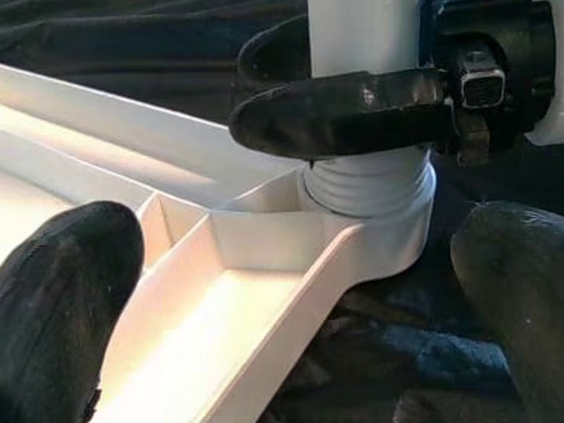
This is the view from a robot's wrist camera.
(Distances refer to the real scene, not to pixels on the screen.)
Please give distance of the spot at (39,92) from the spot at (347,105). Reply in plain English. About 28.6 cm, straight-line.
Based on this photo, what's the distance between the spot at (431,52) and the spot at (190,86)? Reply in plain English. Approximately 26.3 cm.
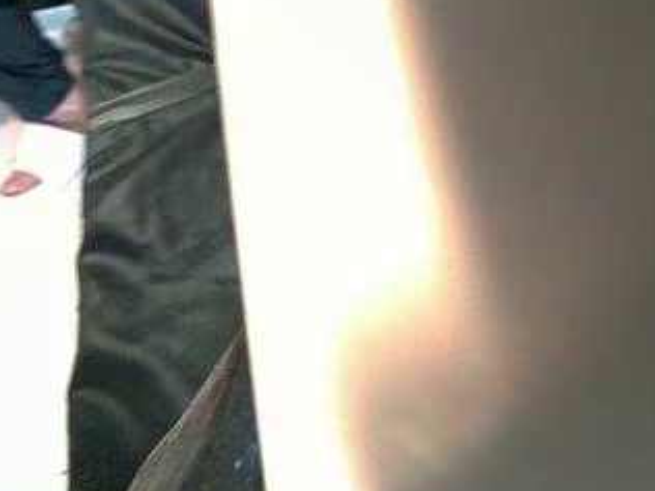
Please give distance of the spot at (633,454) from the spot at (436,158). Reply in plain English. About 2.1 cm, straight-line.
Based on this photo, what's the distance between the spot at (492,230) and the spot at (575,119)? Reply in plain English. Approximately 0.7 cm.
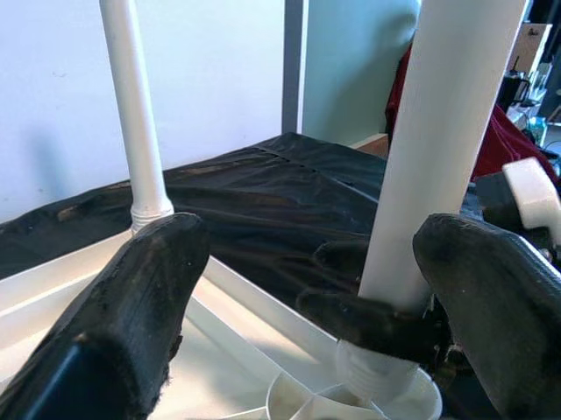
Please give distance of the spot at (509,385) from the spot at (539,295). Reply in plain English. About 1.9 cm, straight-line.
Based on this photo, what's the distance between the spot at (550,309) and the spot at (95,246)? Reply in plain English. Approximately 46.2 cm.
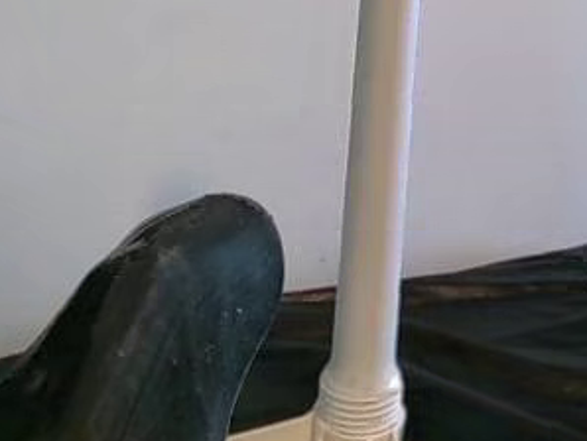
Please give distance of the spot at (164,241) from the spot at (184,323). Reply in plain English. About 1.0 cm, straight-line.
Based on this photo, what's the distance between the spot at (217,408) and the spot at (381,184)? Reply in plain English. Approximately 33.3 cm.
